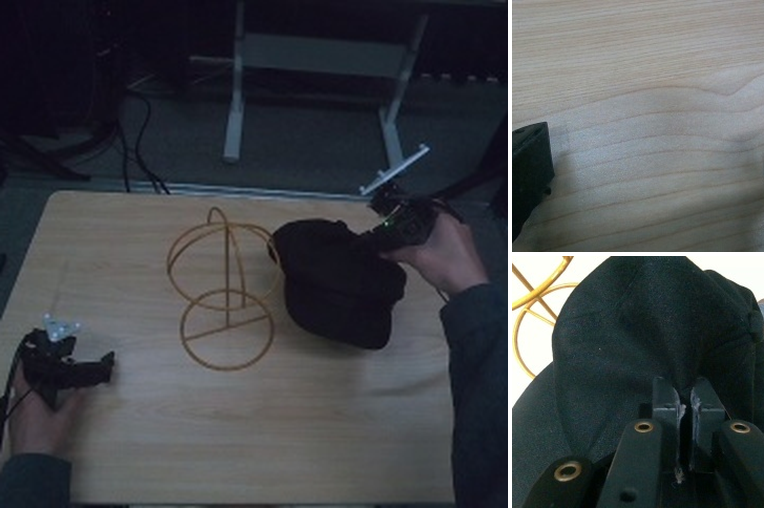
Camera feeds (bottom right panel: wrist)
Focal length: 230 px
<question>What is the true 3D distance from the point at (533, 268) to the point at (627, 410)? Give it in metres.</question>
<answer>About 0.363 metres.</answer>
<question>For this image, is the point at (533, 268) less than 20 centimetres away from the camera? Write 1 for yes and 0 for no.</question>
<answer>0</answer>
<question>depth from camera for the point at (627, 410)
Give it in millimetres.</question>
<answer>About 117 millimetres.</answer>
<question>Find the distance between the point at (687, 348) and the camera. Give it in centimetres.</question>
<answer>About 10.6 centimetres.</answer>
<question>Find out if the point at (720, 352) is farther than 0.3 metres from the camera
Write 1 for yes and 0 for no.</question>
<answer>0</answer>
